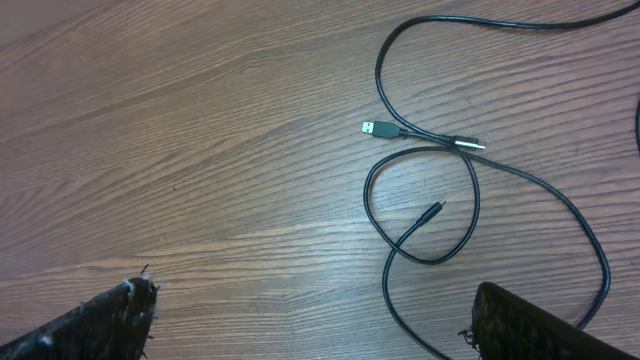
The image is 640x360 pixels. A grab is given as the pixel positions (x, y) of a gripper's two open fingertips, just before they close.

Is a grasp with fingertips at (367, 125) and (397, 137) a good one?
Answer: No

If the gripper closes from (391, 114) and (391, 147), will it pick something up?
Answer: Yes

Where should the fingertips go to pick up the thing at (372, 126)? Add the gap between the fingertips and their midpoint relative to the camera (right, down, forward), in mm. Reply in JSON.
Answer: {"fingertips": [[390, 161], [402, 105]], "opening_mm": 61, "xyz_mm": [84, -48, 344]}

